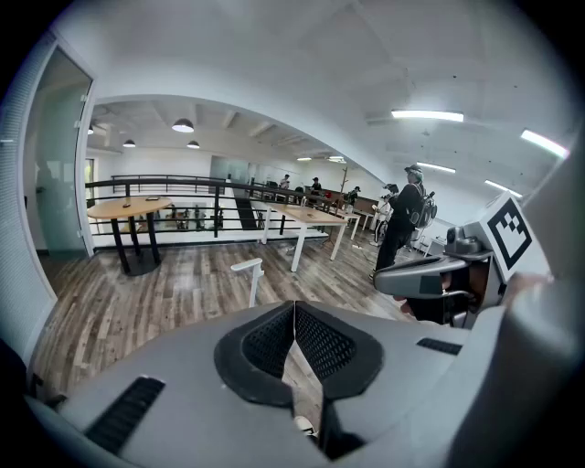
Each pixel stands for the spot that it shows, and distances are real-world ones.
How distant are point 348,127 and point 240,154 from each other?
511.7 cm

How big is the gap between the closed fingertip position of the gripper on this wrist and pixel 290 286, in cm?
154.7

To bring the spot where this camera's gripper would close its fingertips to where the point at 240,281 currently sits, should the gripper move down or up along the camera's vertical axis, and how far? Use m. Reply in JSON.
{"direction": "down", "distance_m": 0.478}

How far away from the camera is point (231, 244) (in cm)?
216.3

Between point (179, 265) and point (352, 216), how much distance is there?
3584 mm

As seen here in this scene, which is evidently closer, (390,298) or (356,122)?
(390,298)

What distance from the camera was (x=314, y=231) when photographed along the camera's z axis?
349.2cm

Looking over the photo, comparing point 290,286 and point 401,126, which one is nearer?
point 290,286

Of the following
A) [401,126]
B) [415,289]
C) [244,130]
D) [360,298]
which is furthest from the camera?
[244,130]

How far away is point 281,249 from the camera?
7.865 feet

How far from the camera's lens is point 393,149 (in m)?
3.715

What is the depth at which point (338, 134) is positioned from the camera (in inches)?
105.03

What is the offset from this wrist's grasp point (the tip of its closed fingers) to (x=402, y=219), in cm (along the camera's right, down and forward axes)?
(133.4, -22.7, 133.1)

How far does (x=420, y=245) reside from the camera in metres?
4.103

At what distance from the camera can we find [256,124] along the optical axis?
4713 mm

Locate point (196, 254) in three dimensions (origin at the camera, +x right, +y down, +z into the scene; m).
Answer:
(-1.330, 0.286, 1.675)

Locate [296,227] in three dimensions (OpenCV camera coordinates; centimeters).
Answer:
(7.7, -16.4, 334.3)

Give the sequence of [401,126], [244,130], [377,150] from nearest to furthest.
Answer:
[401,126], [377,150], [244,130]

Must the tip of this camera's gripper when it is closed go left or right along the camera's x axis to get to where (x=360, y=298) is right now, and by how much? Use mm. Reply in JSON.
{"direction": "right", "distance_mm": 832}

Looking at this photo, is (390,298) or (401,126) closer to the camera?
(390,298)

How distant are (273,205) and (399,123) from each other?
3679 millimetres

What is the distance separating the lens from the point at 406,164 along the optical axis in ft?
13.806

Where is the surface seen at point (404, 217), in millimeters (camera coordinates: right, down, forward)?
(1352, -205, 1417)

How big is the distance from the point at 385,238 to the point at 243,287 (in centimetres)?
185.0

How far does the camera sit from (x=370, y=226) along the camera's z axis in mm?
5603

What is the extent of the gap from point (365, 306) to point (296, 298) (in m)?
0.829

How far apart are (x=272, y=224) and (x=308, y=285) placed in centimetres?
183.9
